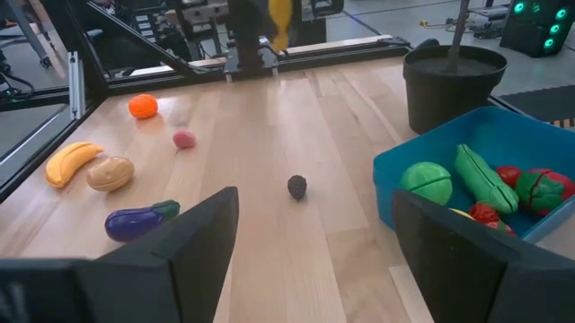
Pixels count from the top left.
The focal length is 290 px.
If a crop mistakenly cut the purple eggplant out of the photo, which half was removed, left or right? left
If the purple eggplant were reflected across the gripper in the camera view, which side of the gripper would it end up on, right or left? right
